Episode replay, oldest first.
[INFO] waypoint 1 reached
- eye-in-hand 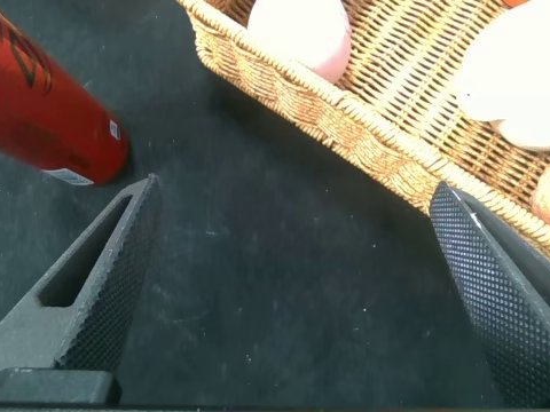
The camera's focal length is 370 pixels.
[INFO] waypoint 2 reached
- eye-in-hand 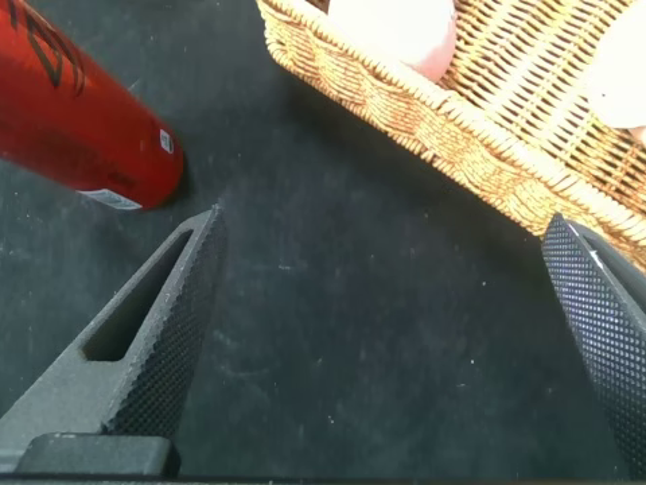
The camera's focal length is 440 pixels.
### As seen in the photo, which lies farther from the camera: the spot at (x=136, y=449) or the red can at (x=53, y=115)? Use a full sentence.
Of the two, the spot at (x=136, y=449) and the red can at (x=53, y=115), the farther is the red can at (x=53, y=115).

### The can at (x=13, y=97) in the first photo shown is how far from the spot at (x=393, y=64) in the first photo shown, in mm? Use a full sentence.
The spot at (x=393, y=64) in the first photo shown and the can at (x=13, y=97) in the first photo shown are 225 millimetres apart.

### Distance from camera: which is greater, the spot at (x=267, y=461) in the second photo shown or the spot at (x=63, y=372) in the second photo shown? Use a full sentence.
Of the spot at (x=267, y=461) in the second photo shown and the spot at (x=63, y=372) in the second photo shown, the more distant from the viewpoint is the spot at (x=267, y=461) in the second photo shown.

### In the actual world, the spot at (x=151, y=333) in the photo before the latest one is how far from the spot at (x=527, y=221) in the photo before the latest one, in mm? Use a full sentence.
The distance from the spot at (x=151, y=333) in the photo before the latest one to the spot at (x=527, y=221) in the photo before the latest one is 216 millimetres.

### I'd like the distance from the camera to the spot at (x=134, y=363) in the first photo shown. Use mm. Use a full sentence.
Along the camera's viewing axis, the spot at (x=134, y=363) in the first photo shown is 230 millimetres out.

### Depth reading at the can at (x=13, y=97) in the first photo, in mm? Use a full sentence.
The range from the camera to the can at (x=13, y=97) in the first photo is 157 millimetres.

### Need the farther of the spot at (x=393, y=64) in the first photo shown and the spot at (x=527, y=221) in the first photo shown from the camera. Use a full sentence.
Between the spot at (x=393, y=64) in the first photo shown and the spot at (x=527, y=221) in the first photo shown, the one lying at greater depth is the spot at (x=393, y=64) in the first photo shown.

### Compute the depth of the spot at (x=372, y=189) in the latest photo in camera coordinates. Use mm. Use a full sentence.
The spot at (x=372, y=189) in the latest photo sits 239 millimetres from the camera.

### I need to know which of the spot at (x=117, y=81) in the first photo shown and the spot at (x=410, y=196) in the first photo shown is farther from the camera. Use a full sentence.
Of the spot at (x=117, y=81) in the first photo shown and the spot at (x=410, y=196) in the first photo shown, the one sitting further away is the spot at (x=117, y=81) in the first photo shown.

